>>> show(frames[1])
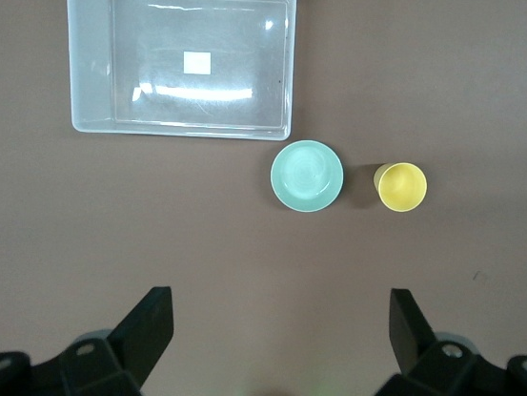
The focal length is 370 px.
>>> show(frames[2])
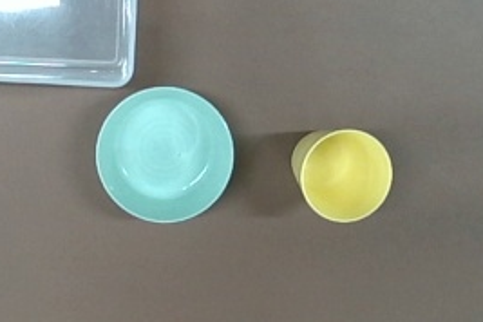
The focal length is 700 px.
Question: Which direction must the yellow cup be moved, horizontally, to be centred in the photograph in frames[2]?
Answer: left

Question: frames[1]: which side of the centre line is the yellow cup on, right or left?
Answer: right

